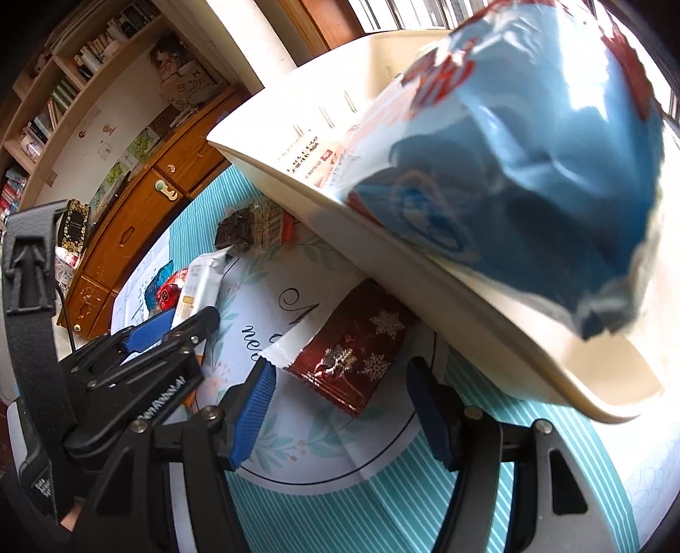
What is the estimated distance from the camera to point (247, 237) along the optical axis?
0.687 ft

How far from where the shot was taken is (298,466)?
12.5cm

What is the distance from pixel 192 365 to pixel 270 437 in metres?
0.069

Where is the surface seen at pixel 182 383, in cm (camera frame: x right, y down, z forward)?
(-7.4, 4.3, 10.1)

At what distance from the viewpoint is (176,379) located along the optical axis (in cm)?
9.7

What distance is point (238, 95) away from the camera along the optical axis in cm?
55.1

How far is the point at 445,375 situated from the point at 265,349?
115 mm

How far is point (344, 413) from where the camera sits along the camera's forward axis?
0.130 m

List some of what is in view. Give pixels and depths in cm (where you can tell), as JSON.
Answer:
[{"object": "bin", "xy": [425, 272], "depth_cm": 5.4}, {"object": "blue bag", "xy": [531, 149]}, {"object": "dark red snowflake wrapper", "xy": [353, 340], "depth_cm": 12.0}]

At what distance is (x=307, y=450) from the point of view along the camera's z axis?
0.420ft

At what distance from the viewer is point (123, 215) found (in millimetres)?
585

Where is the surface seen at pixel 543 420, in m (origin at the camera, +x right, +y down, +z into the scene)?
(0.070, 0.044, 0.061)

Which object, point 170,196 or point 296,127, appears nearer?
point 296,127

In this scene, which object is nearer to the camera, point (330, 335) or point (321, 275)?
point (330, 335)

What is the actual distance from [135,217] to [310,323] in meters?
0.832

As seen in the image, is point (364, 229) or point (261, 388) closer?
point (364, 229)

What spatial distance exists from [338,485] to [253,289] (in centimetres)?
15.2

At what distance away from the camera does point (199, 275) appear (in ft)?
0.555
